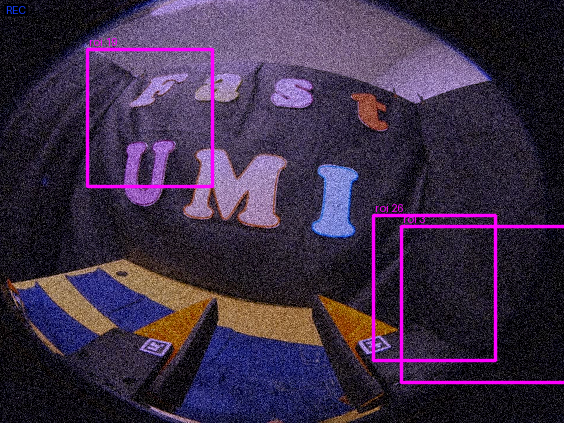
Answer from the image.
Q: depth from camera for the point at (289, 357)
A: Approx. 0.337 m
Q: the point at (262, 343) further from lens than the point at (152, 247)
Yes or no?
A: No
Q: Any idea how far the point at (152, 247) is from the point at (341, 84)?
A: Approx. 1.242 m
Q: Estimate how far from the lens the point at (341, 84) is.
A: Approx. 0.734 m
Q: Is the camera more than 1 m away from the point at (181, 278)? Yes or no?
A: No
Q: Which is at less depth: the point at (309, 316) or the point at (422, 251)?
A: The point at (309, 316)
